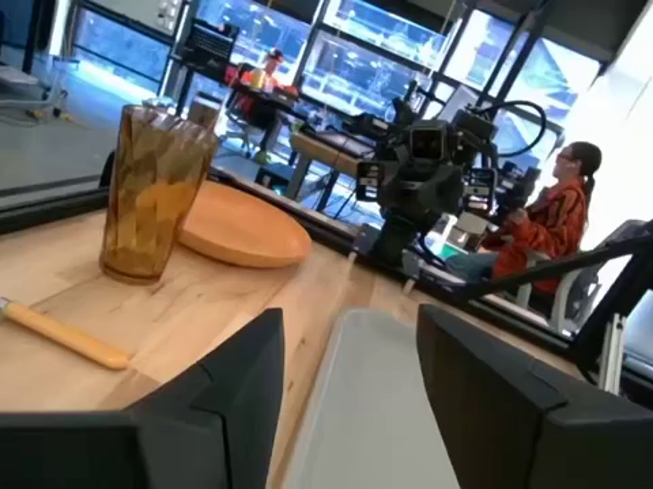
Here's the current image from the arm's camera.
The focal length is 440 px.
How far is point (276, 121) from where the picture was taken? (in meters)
about 3.93 m
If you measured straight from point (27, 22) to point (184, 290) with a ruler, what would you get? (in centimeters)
about 451 cm
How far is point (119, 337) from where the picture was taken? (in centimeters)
about 35 cm
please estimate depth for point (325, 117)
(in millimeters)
about 4136 mm
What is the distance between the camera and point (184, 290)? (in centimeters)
about 46 cm
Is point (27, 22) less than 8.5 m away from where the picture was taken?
yes
